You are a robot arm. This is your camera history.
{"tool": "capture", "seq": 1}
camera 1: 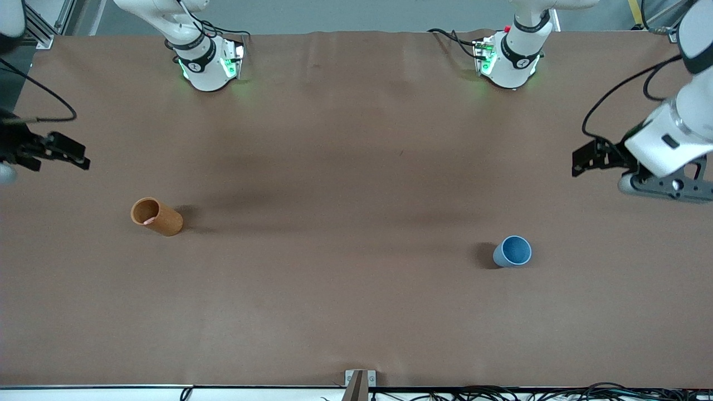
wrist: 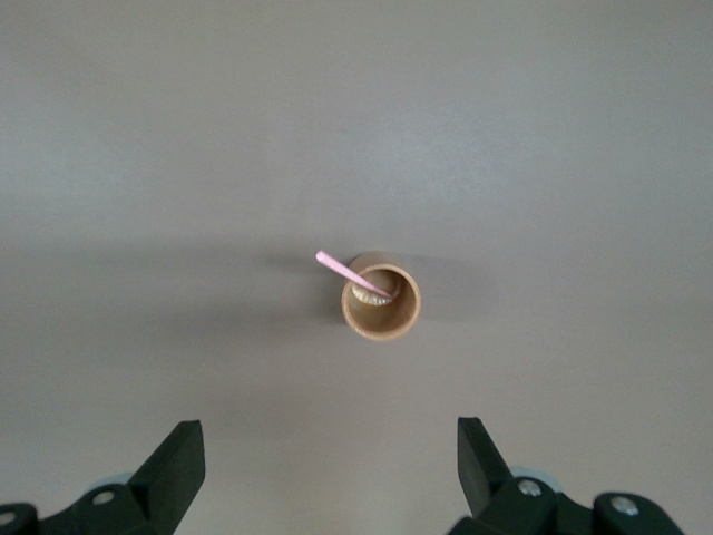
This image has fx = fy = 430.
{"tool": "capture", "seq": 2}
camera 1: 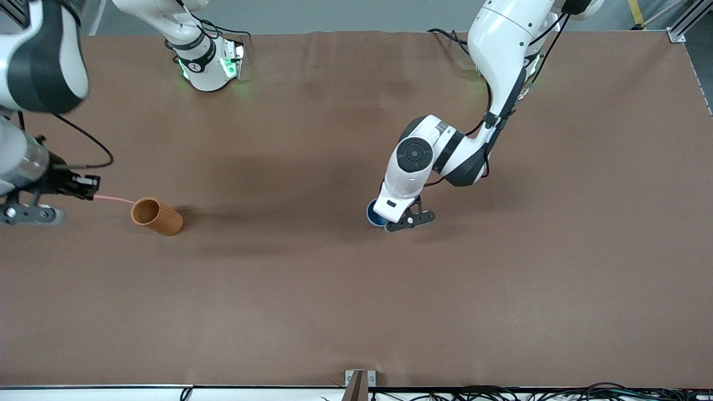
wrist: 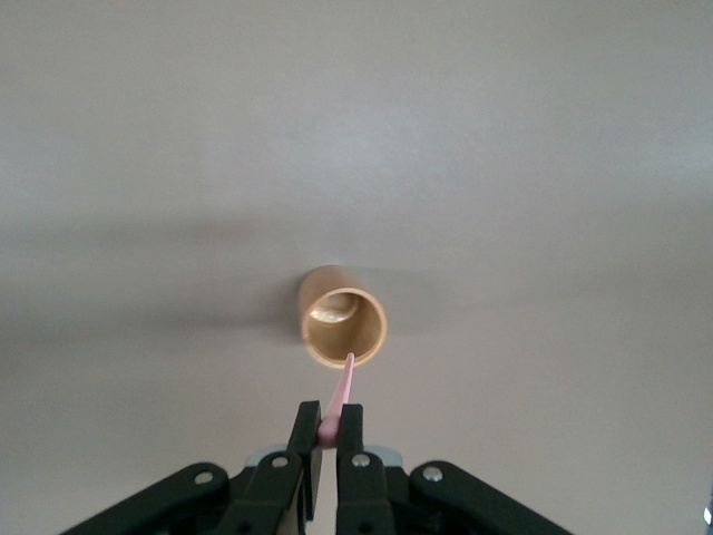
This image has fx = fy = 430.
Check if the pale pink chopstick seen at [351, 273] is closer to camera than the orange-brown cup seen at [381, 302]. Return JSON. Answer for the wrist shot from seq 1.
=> {"result": true}
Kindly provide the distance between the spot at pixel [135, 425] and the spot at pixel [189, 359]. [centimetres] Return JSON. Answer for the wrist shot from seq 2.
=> {"result_cm": 10.9}
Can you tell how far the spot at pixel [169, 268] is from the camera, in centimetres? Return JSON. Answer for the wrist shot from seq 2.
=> {"result_cm": 49.9}
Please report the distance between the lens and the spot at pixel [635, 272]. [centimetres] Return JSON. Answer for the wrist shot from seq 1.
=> {"result_cm": 56.8}
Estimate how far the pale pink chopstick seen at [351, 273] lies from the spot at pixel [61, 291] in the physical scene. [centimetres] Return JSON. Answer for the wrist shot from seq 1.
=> {"result_cm": 41.9}
